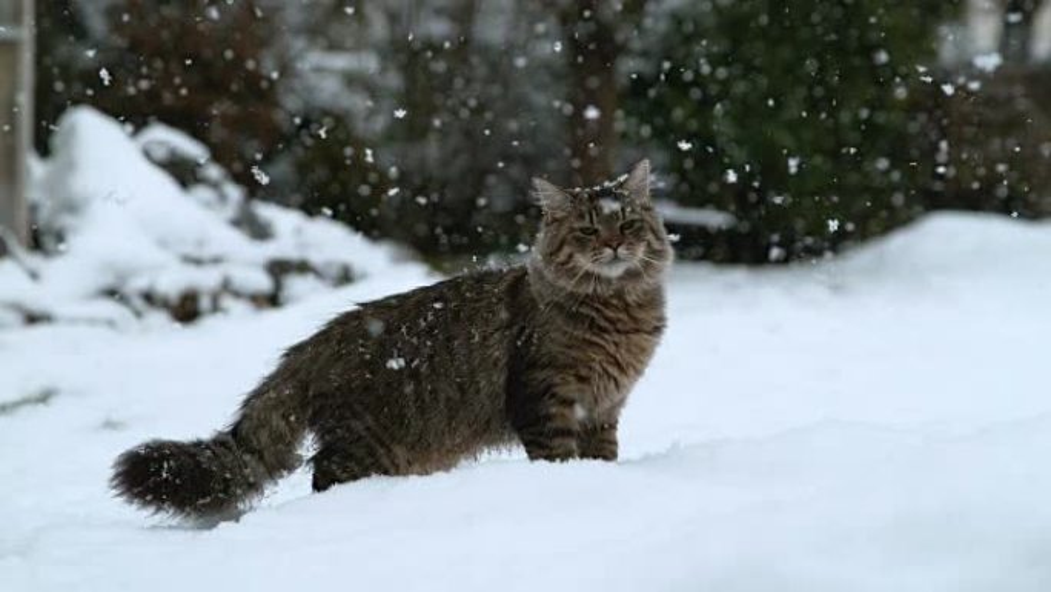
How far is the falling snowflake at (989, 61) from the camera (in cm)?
1230.5
